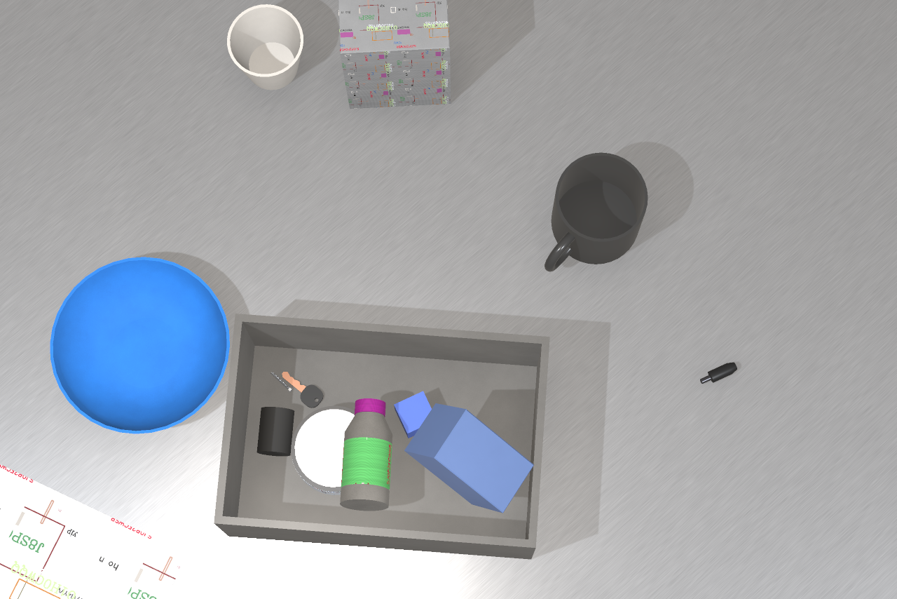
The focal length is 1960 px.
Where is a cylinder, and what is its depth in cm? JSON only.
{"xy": [275, 431], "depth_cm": 192.9}
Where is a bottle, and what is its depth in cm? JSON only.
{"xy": [366, 458], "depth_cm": 187.1}
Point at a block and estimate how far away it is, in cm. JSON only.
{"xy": [469, 457], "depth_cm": 180.3}
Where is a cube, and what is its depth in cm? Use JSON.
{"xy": [413, 412], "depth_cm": 193.4}
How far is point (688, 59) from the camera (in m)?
2.05
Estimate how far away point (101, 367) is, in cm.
197.6
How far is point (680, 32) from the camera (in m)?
2.06
